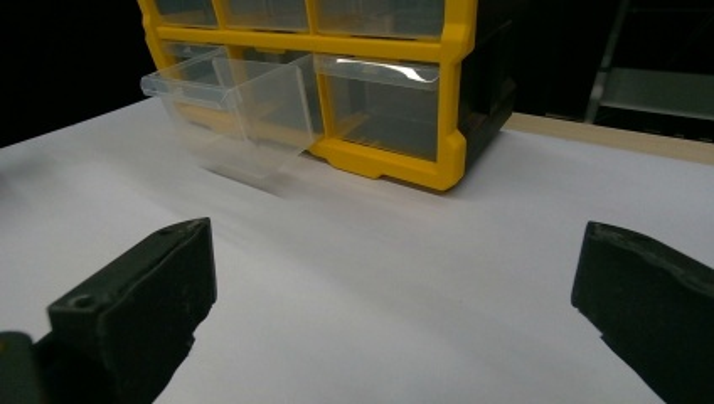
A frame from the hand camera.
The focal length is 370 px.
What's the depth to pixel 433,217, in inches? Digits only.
11.1

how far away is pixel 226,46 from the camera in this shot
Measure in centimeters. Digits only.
37.0

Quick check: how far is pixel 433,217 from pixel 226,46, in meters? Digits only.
0.271

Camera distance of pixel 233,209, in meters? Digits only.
0.320

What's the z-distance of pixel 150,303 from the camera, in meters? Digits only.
0.065

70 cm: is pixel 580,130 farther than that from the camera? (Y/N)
N

